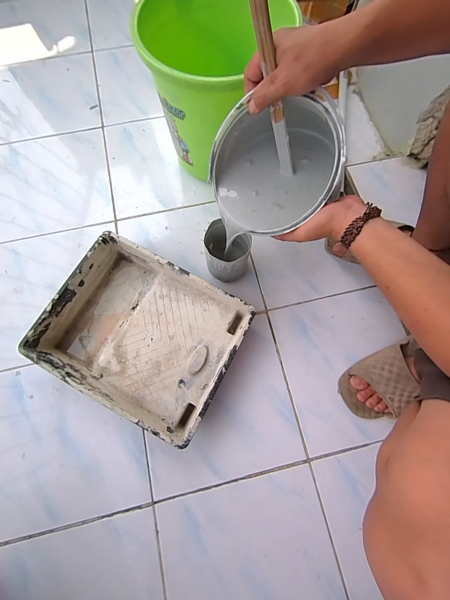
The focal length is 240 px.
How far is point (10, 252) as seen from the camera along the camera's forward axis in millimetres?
568

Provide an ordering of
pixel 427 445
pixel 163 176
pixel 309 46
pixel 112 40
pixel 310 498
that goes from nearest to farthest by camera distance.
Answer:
pixel 427 445
pixel 309 46
pixel 310 498
pixel 163 176
pixel 112 40

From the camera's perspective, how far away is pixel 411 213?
0.537 metres

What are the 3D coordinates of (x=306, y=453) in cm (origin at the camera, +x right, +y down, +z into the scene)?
(16.0, 30.0, 46.0)

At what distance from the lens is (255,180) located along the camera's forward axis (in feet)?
1.269

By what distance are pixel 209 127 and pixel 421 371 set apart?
507mm

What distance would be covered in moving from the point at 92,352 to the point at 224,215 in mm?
395

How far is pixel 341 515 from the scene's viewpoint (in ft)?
1.421

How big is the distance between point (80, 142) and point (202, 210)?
403 mm

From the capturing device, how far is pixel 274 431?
46.7cm

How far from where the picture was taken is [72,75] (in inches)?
27.68

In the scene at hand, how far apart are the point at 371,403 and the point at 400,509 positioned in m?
0.313

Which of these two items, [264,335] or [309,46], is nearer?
[309,46]

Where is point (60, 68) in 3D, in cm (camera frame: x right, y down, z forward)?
(-49.8, -70.2, 71.5)

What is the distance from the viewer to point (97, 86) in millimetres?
691

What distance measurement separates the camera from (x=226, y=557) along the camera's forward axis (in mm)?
416

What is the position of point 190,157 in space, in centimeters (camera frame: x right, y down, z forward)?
(-7.7, -32.2, 53.2)

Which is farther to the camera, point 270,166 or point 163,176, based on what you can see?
point 163,176

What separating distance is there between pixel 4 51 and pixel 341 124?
1118 millimetres

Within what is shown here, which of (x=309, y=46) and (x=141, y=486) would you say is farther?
(x=141, y=486)

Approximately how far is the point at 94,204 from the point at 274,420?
65.5 centimetres

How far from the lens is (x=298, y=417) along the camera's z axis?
1.557 ft

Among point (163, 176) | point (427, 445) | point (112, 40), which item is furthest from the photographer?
point (112, 40)
